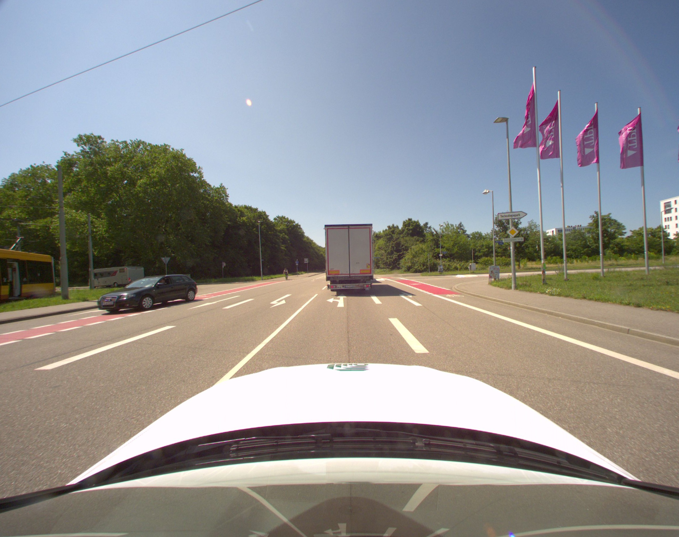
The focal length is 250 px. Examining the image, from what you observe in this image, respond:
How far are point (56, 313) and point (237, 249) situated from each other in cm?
4218

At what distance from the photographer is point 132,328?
676 centimetres

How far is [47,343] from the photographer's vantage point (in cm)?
556

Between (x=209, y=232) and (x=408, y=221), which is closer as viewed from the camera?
(x=209, y=232)

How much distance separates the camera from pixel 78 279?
138 ft

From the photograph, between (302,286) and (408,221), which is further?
(408,221)

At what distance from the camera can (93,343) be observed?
5323 mm

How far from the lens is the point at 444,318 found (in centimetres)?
723

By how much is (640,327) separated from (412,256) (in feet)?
130

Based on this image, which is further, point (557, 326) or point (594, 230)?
point (594, 230)

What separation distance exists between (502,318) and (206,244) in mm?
51770

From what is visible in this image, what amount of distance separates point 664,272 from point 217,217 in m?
52.8

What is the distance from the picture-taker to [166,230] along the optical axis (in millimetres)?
45669

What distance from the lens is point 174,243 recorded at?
38.3 meters

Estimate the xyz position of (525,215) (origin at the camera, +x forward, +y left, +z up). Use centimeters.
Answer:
(1270, -908, 253)

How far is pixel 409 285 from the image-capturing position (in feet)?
61.9

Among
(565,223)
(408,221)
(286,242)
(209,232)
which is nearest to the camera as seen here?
(565,223)

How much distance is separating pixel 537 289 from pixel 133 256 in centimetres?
5148

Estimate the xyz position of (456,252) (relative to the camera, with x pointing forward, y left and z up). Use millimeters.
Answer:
(43269, -19084, 2412)

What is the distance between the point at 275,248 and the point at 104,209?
3473 cm

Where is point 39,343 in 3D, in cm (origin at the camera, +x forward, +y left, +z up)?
(570, 684, -169)

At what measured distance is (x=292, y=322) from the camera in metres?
7.16

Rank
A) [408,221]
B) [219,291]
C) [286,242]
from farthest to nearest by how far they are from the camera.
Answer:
[286,242] > [408,221] > [219,291]
